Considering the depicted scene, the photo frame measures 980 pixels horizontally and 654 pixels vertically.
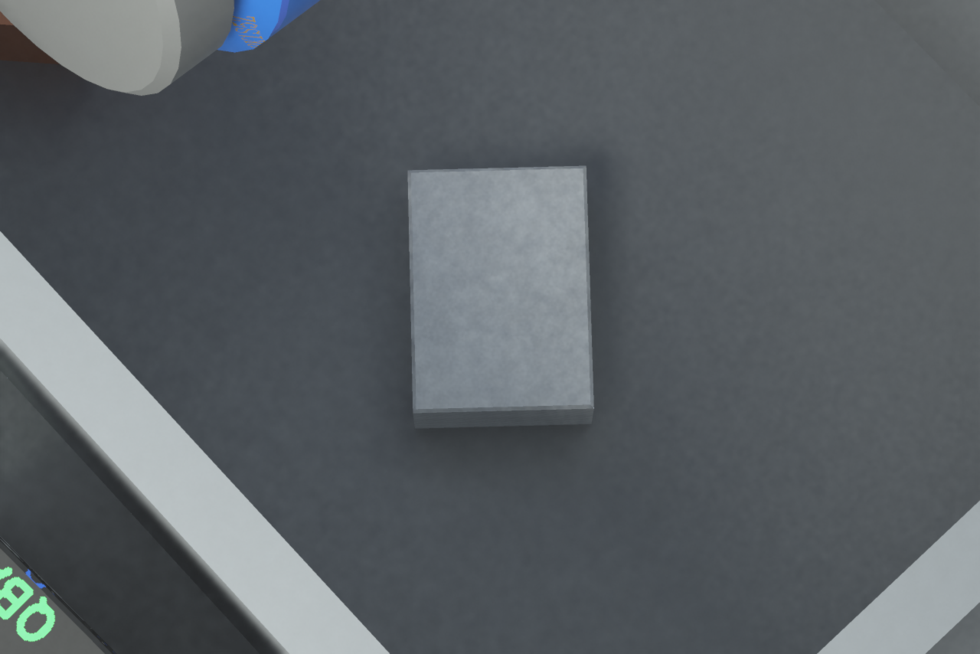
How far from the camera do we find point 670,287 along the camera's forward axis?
0.735m

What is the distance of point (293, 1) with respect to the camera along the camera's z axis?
1.831 feet

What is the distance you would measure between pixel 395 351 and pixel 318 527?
0.040 m

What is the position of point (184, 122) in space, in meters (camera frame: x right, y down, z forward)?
(-0.064, -0.043, 0.742)

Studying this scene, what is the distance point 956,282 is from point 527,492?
10.0 centimetres

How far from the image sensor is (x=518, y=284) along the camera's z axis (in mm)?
714

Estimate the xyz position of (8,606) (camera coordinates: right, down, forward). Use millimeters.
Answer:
(-76, 44, 554)

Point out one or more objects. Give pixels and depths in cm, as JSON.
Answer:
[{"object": "block", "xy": [500, 297], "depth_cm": 71.4}]

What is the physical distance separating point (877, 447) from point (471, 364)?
0.087 metres

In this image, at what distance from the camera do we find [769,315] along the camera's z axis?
734mm

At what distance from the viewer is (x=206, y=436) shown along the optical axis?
729 millimetres

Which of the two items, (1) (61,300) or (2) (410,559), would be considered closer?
(1) (61,300)

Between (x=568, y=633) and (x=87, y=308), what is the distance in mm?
121

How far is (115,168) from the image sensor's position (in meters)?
0.740

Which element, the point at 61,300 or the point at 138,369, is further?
the point at 138,369

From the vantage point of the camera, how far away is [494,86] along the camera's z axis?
0.743m

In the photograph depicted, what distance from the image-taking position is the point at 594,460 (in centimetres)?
72.8
